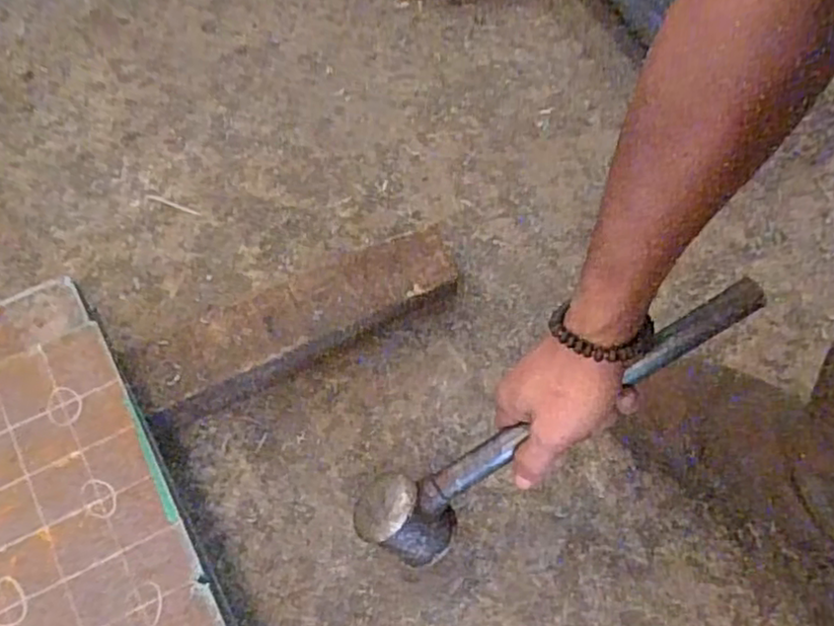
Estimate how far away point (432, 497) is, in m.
0.454
